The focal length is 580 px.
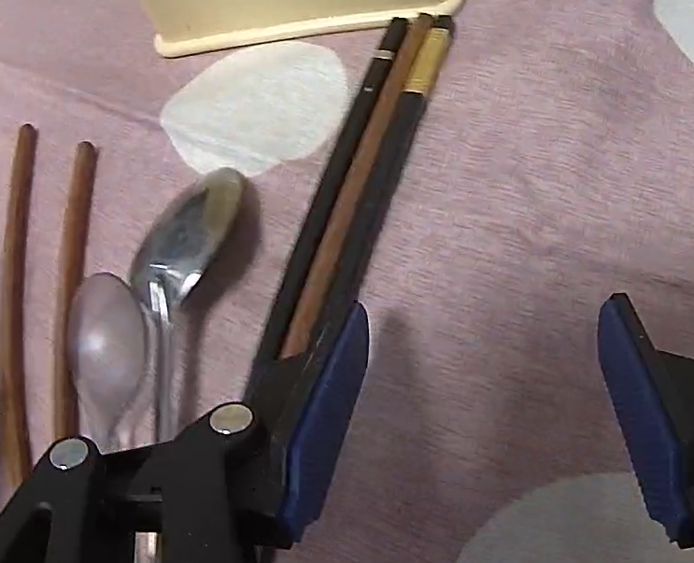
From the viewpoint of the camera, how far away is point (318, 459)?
3.55 inches

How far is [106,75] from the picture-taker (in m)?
0.23

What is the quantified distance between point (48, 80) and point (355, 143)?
0.581 ft

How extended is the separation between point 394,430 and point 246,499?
61 millimetres

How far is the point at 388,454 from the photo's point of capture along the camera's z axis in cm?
13.0

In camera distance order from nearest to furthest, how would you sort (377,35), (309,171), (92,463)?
(92,463)
(309,171)
(377,35)

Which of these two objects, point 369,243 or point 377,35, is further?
point 377,35

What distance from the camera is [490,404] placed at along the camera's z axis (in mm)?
129

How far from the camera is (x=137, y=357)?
0.15m

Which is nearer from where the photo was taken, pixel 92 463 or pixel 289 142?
pixel 92 463

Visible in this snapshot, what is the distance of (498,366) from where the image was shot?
0.436ft

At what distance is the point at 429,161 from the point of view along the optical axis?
0.540ft

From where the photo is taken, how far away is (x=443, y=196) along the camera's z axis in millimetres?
158

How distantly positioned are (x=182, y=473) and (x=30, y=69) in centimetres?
26.3

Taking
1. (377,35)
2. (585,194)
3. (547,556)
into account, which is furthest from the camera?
(377,35)

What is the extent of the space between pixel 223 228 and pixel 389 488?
7.9 centimetres

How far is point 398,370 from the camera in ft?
0.46

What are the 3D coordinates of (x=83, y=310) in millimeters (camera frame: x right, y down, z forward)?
(-77, 12, 156)

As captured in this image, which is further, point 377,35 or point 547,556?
point 377,35

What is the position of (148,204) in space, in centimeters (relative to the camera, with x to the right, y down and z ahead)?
(-6.8, -2.3, 18.6)

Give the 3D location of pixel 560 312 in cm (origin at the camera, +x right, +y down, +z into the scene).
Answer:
(5.2, 0.9, 13.4)

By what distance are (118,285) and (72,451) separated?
0.08m
